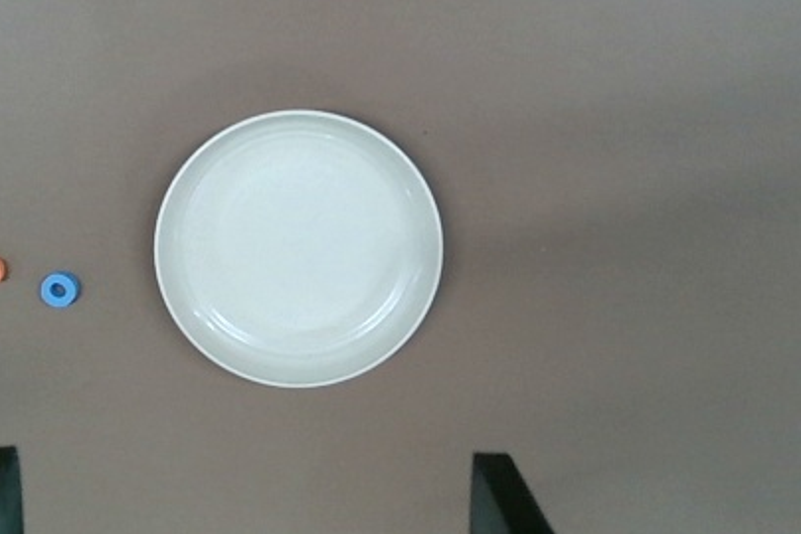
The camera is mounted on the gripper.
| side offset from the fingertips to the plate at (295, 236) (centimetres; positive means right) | 1 |
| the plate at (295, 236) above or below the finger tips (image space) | above |
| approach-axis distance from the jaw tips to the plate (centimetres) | 38 |
